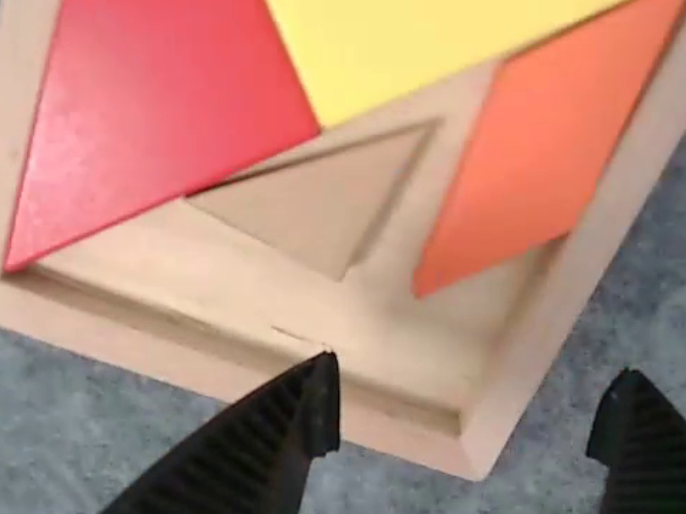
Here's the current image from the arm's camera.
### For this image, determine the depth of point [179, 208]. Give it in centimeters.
13.4 cm

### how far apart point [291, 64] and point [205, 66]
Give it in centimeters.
1.6 cm

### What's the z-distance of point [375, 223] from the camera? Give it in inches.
5.3 in

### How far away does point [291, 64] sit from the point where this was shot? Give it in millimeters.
119 mm

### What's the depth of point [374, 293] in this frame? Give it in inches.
5.5 in

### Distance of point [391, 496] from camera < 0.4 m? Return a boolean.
true

